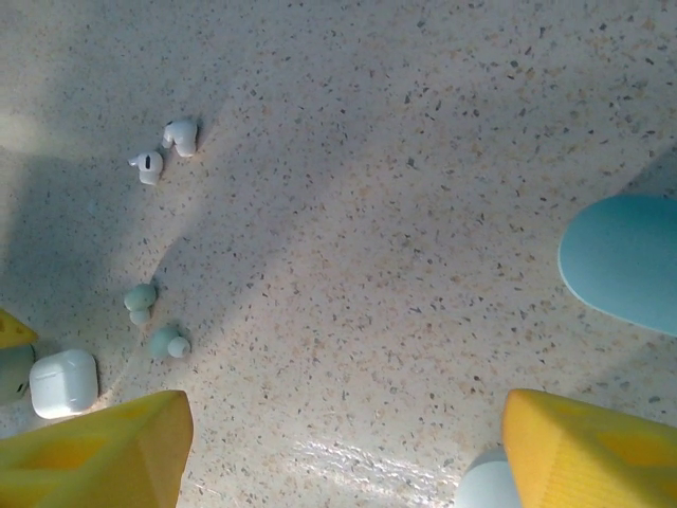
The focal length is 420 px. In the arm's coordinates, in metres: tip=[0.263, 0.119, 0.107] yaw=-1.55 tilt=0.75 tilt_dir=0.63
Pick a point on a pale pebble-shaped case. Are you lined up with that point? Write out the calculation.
Pale pebble-shaped case: pixel (486, 486)
Where the gripper would land if lowered straight down: (450, 364)
Gap right in the picture ≈ 0.017 m
Gap up in the picture ≈ -0.039 m
Picture right, in the arm's axes = (cos(yaw), sin(yaw)) = (cos(-1.55), sin(-1.55)) = (0.021, -1.000)
Picture up, in the arm's axes = (-sin(yaw), cos(yaw)) = (1.000, 0.021)
Move = gap right × picture right + gap up × picture up = 0.017 × (0.021, -1.000) + (-0.039) × (1.000, 0.021) = (-0.039, -0.018) m
New position = tip + move = (0.263, 0.119) + (-0.039, -0.018) = (0.224, 0.101) m
Length of the move = √((-0.039)² + (-0.018)²) = 0.043 m
Lined up (within 0.02 m)? 0.043 ≥ 0.02, so no
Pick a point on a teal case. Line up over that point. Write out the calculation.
Teal case: pixel (624, 259)
Where the gripper would land if lowered straight down: (450, 364)
Gap right in the picture ≈ 0.064 m
Gap up in the picture ≈ 0.038 m
Picture right, in the arm's axes = (cos(yaw), sin(yaw)) = (cos(-1.55), sin(-1.55)) = (0.021, -1.000)
Picture up, in the arm's axes = (-sin(yaw), cos(yaw)) = (1.000, 0.021)
Move = gap right × picture right + gap up × picture up = 0.064 × (0.021, -1.000) + 0.038 × (1.000, 0.021) = (0.039, -0.063) m
New position = tip + move = (0.263, 0.119) + (0.039, -0.063) = (0.302, 0.056) m
Length of the move = √(0.039² + (-0.063)²) = 0.074 m
Lined up already (within 0.02 m)? 0.074 ≥ 0.02, so no
